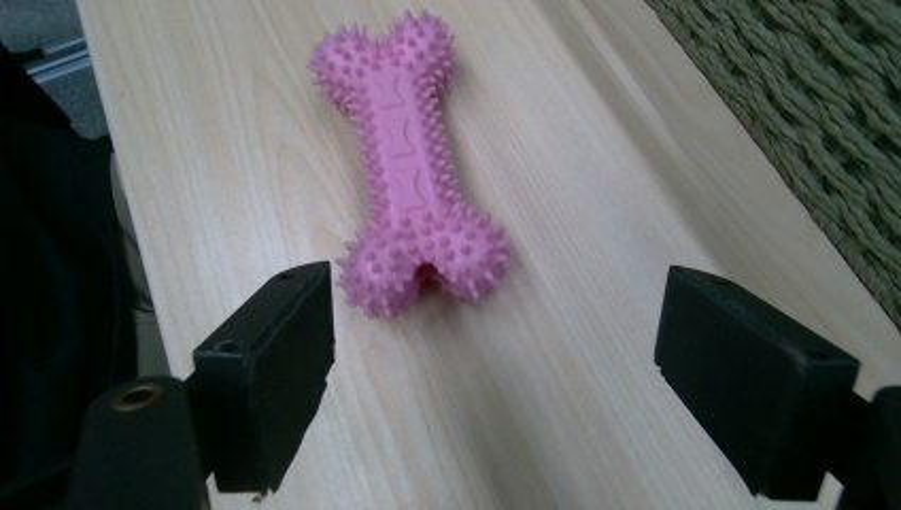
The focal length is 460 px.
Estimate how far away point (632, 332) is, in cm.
16.5
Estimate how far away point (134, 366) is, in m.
0.243
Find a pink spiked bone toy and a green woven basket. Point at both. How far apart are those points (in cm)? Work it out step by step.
Pink spiked bone toy: pixel (426, 239), depth ≈ 15.0 cm
Green woven basket: pixel (800, 58), depth ≈ 15.3 cm
Difference in the image plane ≈ 13.8 cm
Depth difference = 15.3 - 15.0 = 0.3 cm
Total distance = √(difference in the image plane² + depth difference²) = √(13.8² + 0.3²) = 13.8 cm
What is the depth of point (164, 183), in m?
0.195
